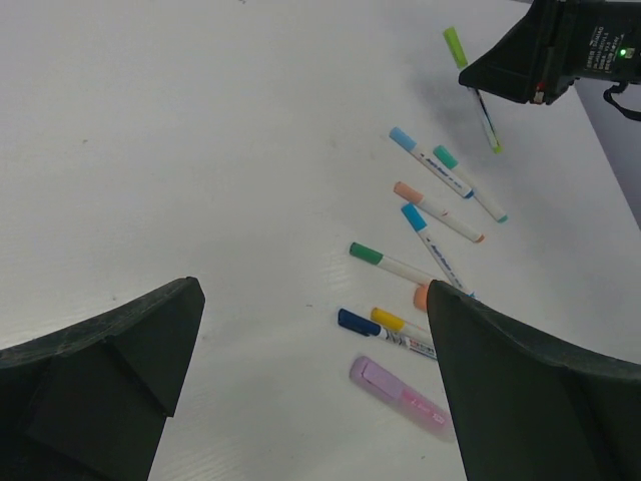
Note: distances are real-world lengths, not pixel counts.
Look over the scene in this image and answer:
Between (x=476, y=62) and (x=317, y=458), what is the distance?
1.269 ft

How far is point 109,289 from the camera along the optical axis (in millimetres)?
278

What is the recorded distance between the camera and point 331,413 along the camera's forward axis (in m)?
0.32

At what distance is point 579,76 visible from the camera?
1.081ft

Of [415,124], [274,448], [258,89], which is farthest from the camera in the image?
[415,124]

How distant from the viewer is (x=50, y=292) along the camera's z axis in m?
0.26

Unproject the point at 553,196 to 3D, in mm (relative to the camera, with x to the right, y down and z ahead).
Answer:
(317, -66, 539)

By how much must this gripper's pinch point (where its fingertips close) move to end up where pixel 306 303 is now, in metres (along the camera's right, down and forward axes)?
(-0.011, 0.035, 0.190)

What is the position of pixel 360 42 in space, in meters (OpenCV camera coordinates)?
(0.042, -0.239, 0.463)

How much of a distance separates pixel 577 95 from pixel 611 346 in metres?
0.42

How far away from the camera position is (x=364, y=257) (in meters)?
0.37

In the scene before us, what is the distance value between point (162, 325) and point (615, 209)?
2.301ft

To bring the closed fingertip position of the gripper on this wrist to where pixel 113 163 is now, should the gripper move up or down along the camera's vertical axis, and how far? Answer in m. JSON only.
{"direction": "up", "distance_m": 0.079}

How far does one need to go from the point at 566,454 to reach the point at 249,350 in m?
0.27

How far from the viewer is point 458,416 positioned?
0.12 meters

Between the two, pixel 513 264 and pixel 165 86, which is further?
pixel 513 264

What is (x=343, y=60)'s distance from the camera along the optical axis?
442 millimetres

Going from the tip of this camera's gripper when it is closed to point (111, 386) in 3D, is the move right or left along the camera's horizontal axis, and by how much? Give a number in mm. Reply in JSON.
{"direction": "left", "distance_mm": 45}

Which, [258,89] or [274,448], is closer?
[274,448]

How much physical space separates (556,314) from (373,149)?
0.30 m

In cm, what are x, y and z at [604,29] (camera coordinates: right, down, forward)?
(21.5, -16.5, 29.9)

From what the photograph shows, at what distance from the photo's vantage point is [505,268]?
0.46m

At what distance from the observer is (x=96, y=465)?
8.5cm

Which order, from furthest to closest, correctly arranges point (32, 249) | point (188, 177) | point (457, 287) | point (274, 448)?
1. point (457, 287)
2. point (188, 177)
3. point (274, 448)
4. point (32, 249)

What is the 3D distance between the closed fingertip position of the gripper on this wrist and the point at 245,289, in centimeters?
18.2

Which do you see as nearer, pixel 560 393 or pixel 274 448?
pixel 560 393

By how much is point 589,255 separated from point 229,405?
51.4cm
